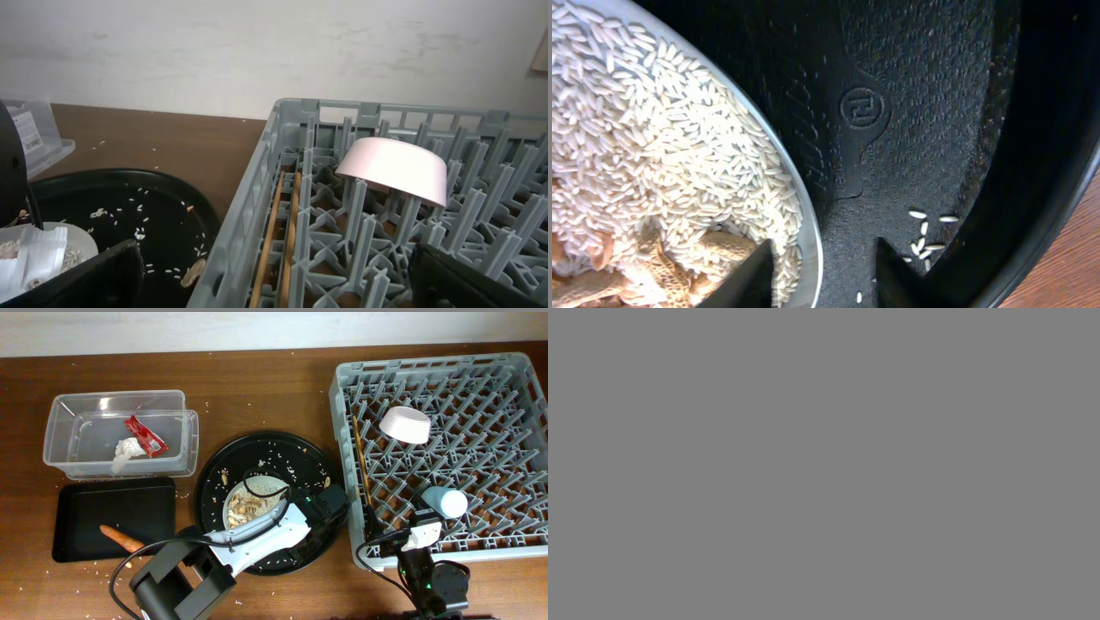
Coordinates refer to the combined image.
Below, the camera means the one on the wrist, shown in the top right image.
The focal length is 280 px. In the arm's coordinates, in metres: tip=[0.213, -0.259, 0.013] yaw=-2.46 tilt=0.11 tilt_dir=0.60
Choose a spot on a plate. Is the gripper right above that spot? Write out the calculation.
Plate: pixel (812, 235)
Spot straight below the gripper: (829, 216)
Gap right in the picture ≈ -0.006 m
Gap up in the picture ≈ -0.006 m
Picture right, in the arm's axes = (cos(yaw), sin(yaw)) = (cos(-2.46), sin(-2.46)) = (-0.777, -0.630)
Picture up, in the arm's axes = (-sin(yaw), cos(yaw)) = (0.630, -0.777)
Move = gap right × picture right + gap up × picture up = -0.006 × (-0.777, -0.630) + (-0.006) × (0.630, -0.777) = (0.001, 0.008) m
Target = tip + move = (0.213, -0.259) + (0.001, 0.008) = (0.214, -0.251) m
Distance to move = √(0.001² + 0.008²) = 0.008 m
Lined up (within 0.02 m)? 0.008 < 0.02, so yes
